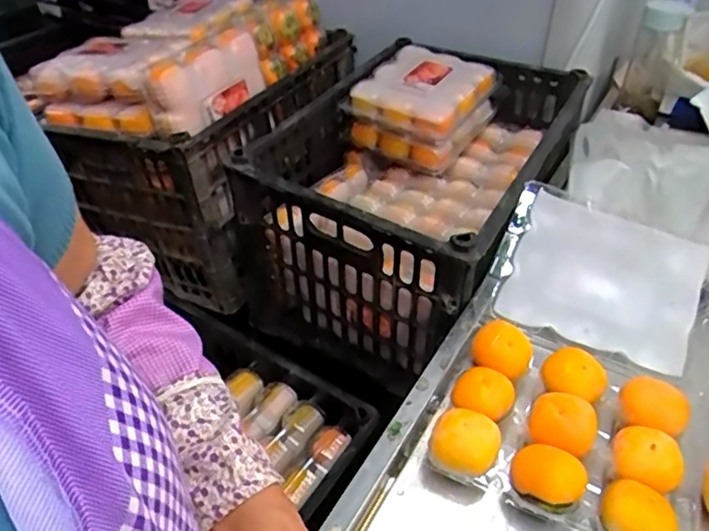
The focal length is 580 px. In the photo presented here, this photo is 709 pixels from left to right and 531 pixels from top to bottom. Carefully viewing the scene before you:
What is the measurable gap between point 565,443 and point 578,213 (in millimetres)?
267

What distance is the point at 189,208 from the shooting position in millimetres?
820

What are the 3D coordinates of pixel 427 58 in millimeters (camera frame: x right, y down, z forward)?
(115, -325, 913)

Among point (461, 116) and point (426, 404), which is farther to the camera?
point (461, 116)

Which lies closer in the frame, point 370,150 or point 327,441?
point 327,441

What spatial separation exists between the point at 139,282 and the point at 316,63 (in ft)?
2.404

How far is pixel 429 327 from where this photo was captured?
687 mm

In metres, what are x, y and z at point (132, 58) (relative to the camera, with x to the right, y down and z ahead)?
(-0.317, -0.296, 0.832)

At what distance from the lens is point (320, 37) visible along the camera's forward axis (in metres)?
1.057

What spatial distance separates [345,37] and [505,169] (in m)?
0.402

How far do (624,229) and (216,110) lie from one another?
0.549m

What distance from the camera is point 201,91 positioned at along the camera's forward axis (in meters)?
0.790

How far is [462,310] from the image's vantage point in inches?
25.09

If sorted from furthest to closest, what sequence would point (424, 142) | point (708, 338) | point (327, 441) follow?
1. point (424, 142)
2. point (327, 441)
3. point (708, 338)

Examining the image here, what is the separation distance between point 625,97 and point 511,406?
0.778m

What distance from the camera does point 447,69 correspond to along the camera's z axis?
34.71 inches

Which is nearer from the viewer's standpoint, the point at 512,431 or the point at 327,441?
the point at 512,431

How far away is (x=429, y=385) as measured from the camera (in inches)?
21.36

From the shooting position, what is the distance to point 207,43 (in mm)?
816

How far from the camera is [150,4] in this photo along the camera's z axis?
125.2 centimetres

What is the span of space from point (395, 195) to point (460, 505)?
0.469 m

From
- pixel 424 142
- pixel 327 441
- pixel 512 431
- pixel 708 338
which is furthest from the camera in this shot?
pixel 424 142

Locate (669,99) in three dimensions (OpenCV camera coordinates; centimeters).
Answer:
(52.6, -27.7, 97.0)
